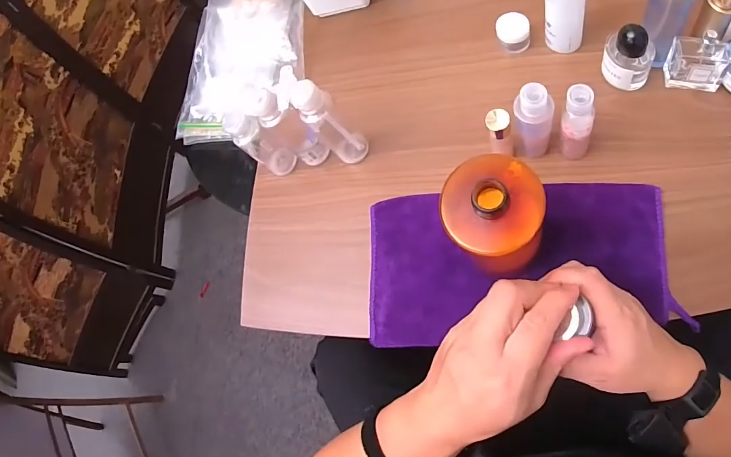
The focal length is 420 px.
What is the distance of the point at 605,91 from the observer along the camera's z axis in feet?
1.24

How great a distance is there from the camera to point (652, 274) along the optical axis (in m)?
0.32

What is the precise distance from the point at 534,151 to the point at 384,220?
167mm

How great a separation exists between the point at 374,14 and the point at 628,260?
45.8cm

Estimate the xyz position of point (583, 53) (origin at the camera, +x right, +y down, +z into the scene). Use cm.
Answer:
(24.5, -19.8, 39.7)

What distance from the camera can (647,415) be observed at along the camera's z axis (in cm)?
25.9

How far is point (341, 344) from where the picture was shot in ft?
1.77

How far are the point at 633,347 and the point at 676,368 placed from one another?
0.160 ft

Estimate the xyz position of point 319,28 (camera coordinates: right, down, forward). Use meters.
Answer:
(-0.079, -0.286, 0.560)

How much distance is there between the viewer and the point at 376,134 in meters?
0.47

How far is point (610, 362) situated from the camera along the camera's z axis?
0.871 ft

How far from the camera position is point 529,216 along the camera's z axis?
0.24m

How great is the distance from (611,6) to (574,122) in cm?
25.6

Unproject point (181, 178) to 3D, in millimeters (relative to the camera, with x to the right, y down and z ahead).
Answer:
(-643, -142, 1330)

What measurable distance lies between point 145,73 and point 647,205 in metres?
1.44

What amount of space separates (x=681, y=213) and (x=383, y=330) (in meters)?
0.31

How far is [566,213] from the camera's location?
0.36 m

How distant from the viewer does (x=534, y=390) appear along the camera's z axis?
0.801 ft
